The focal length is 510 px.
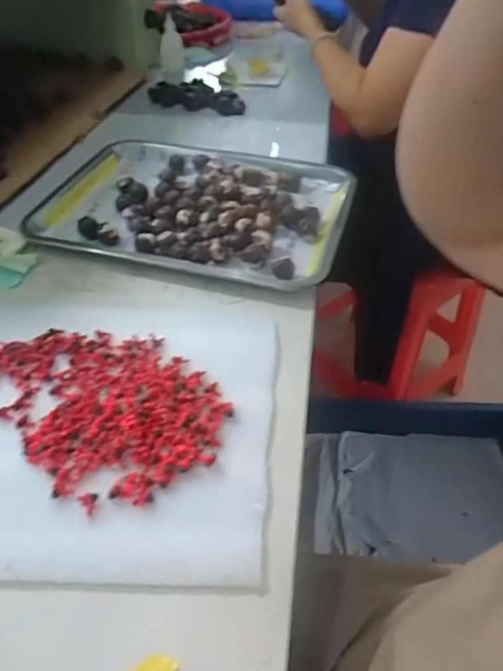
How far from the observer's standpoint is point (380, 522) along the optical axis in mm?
1018

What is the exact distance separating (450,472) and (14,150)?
1.00 meters

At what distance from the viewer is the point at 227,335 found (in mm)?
481

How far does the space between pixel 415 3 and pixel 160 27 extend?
480mm

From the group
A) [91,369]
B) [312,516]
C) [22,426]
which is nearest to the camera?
[22,426]

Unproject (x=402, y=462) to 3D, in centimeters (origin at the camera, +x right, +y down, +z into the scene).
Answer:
(32.5, 27.3, 110.4)

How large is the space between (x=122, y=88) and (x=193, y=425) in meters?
0.73

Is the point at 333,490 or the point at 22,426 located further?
the point at 333,490

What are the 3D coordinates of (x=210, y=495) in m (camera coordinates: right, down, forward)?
(-0.028, 0.111, 0.356)

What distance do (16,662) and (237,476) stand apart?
168 mm

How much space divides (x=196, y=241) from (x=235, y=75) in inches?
22.35

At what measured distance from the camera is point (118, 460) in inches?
14.74

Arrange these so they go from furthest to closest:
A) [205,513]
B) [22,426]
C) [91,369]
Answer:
[91,369] → [22,426] → [205,513]

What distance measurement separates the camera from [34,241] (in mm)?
562

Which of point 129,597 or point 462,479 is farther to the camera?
point 462,479

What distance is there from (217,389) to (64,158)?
512 mm

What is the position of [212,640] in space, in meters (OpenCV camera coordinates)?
(-0.023, 0.178, 0.300)

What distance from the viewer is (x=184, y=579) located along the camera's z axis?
1.054 feet

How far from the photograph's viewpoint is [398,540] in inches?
39.11

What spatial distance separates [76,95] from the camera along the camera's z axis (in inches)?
33.94

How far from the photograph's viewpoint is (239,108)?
0.84 m

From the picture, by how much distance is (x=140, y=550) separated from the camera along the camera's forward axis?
33.3cm

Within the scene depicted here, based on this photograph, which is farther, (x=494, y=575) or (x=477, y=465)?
(x=477, y=465)
